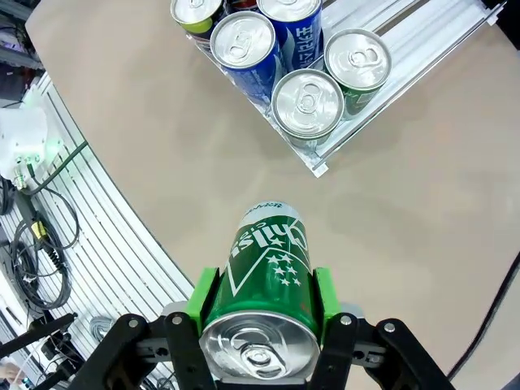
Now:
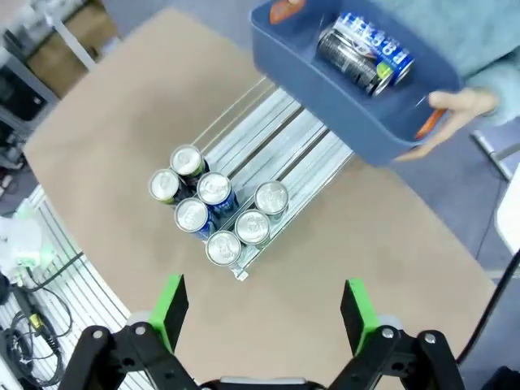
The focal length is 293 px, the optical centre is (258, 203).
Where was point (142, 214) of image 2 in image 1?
[167, 71]
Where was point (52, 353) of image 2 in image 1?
[57, 270]
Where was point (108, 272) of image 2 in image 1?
[113, 159]
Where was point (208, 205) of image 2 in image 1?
[276, 25]
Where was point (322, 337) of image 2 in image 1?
[421, 280]
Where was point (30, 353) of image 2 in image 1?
[35, 270]
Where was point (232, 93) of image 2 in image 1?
out of view
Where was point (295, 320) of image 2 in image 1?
[390, 250]
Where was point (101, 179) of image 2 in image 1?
[113, 33]
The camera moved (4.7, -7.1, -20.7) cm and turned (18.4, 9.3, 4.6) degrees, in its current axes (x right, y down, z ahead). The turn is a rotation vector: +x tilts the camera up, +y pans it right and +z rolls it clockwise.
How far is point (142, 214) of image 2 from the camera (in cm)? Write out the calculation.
Same point in image 1: (167, 71)
Lens distortion: too large to triangulate
Depth by eye: about 58.1 cm
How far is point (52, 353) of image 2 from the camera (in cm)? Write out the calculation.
Same point in image 1: (57, 270)
Lens distortion: too large to triangulate
Depth by eye: about 62.7 cm
